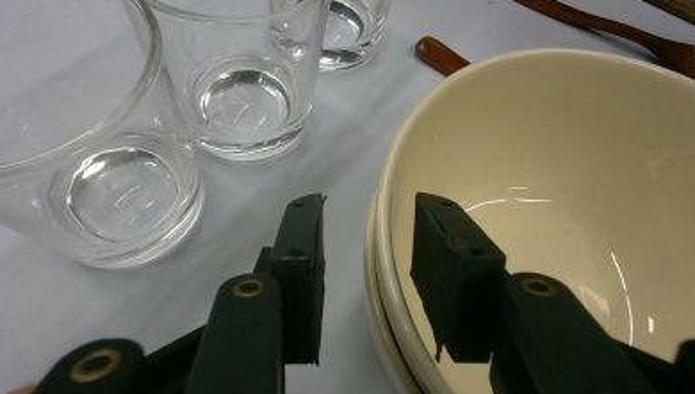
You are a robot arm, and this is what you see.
Any idea how far the point at x=98, y=270 is from the bowl at x=583, y=198 in centimeters? Answer: About 20.0 centimetres, straight-line.
What's the z-distance of the bowl at x=583, y=198 from the camera in centimeters? Answer: Looks like 15.9 centimetres.
what depth is the point at x=683, y=238 at
Answer in centimeters. Answer: Maybe 14.3 centimetres.
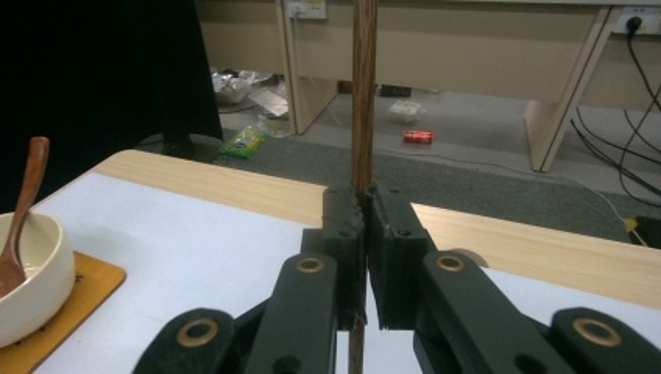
Any idea how far the point at x=125, y=276 is from the point at x=445, y=24 in centimeters? Answer: About 137.3 centimetres, straight-line.
What's the z-distance of the point at x=406, y=109 from the camera in centimeters? Answer: Looks like 197.0 centimetres.
what depth is the upright chopstick at x=362, y=94 at
Answer in centimeters. Answer: Maybe 8.4 centimetres.
